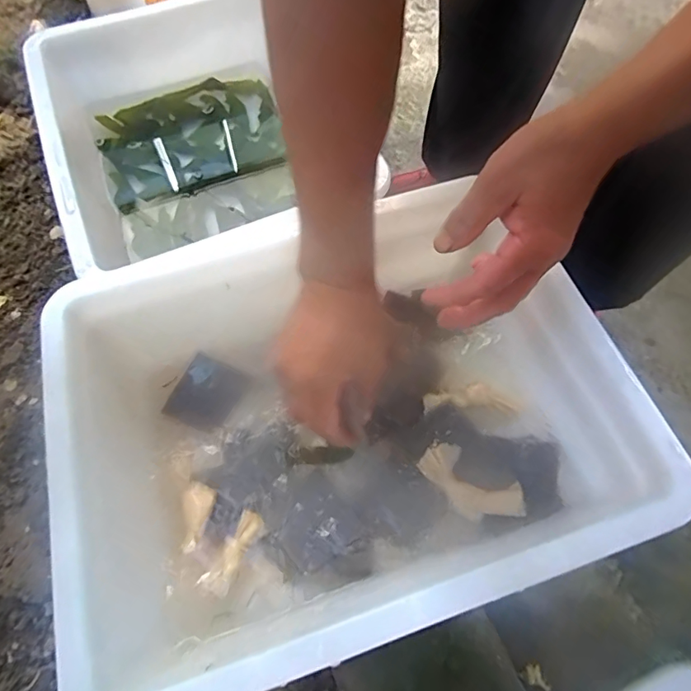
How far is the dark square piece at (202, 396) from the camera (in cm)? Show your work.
Edges: (226, 363), (187, 425)
Actual span ≈ 6.3 cm
Span in pixels = √((226 − 187)² + (425 − 363)²) = 73 px
Focal length ≈ 480 px
Distance from the camera = focal length × actual span ÷ span in pixels = 480 × 6.3 ÷ 73 = 41.4 cm
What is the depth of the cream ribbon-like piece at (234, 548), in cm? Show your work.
Edges: (256, 513), (207, 592)
Actual span ≈ 6.8 cm
Span in pixels = √((256 − 207)² + (592 − 513)²) = 93 px
Distance from the camera = focal length × actual span ÷ span in pixels = 480 × 6.8 ÷ 93 = 35.1 cm
